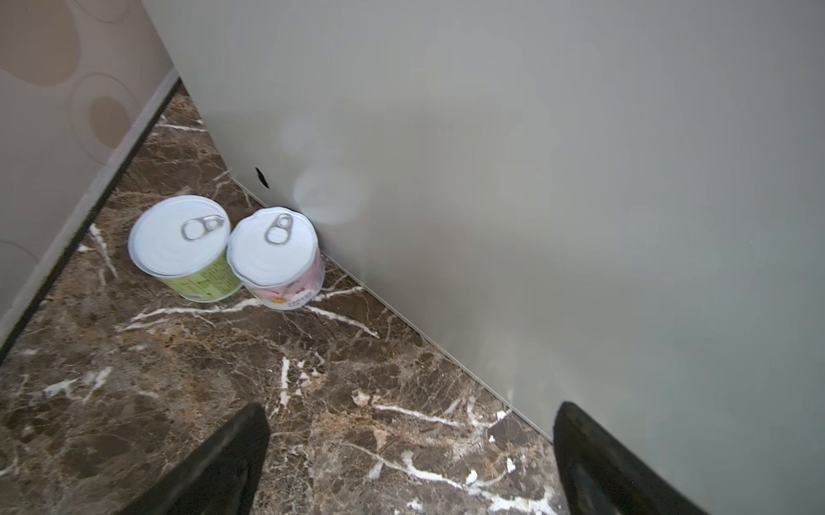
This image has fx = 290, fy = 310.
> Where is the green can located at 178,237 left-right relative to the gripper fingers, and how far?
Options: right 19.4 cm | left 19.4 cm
left 19.4 cm
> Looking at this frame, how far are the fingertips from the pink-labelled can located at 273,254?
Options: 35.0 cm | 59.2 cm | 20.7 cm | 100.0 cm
20.7 cm
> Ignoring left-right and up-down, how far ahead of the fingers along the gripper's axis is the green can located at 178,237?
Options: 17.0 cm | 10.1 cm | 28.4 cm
17.0 cm
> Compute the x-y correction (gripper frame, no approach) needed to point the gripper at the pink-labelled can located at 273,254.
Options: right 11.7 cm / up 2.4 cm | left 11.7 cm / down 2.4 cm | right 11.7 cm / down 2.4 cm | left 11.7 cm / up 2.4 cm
left 11.7 cm / down 2.4 cm
